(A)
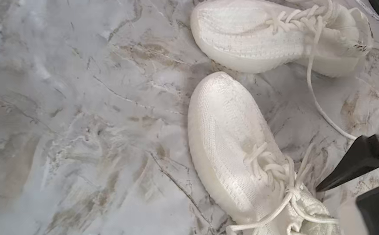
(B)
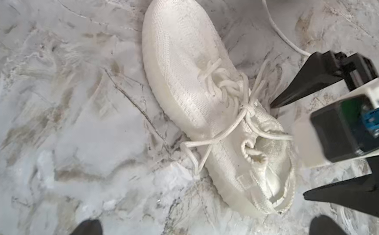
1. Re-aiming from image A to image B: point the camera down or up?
Down.
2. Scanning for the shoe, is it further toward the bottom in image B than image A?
No.
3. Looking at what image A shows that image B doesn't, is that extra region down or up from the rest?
Up.
